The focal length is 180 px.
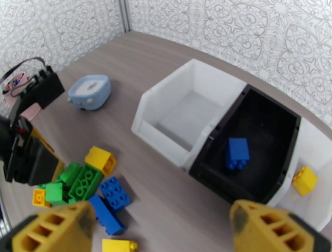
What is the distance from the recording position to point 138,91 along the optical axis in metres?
0.394

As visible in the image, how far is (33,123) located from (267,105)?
0.545 meters

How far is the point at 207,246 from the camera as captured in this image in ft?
0.646

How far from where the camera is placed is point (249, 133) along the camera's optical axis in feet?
0.993

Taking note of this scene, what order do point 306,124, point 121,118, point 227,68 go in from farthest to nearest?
1. point 227,68
2. point 121,118
3. point 306,124

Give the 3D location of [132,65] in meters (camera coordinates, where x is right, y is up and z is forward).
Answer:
(-0.091, 0.173, 0.464)

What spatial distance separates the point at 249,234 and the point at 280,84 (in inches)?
18.37

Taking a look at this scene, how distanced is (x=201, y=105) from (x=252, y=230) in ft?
1.003

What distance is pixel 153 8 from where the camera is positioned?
523mm

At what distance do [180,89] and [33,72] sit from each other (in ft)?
1.832

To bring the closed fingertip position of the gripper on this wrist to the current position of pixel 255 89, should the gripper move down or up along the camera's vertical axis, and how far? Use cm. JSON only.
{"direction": "up", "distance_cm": 11.5}

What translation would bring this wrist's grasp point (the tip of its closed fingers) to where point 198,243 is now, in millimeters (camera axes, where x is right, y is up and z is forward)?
(45, -118, 111)

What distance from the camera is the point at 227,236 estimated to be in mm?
203

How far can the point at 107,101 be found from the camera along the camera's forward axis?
0.381 metres

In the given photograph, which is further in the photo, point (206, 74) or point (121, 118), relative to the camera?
point (121, 118)

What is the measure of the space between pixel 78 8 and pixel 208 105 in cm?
58.7

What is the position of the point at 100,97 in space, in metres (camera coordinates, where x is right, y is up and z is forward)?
(-0.137, 0.064, 0.350)

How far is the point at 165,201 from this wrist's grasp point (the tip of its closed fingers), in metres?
0.168

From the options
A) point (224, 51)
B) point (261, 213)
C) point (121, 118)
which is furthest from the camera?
point (224, 51)

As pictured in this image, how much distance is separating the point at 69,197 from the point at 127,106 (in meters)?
0.225

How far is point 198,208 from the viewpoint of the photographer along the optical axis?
0.235 metres

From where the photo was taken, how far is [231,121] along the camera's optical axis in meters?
0.260

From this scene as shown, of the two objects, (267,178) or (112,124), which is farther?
(112,124)

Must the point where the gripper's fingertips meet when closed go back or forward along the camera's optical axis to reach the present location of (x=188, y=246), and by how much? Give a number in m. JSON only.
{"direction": "forward", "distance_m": 0.110}

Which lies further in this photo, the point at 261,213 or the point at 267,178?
the point at 267,178

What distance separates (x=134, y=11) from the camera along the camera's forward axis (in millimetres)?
593

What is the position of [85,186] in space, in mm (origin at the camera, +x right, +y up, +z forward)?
(-126, -95, 242)
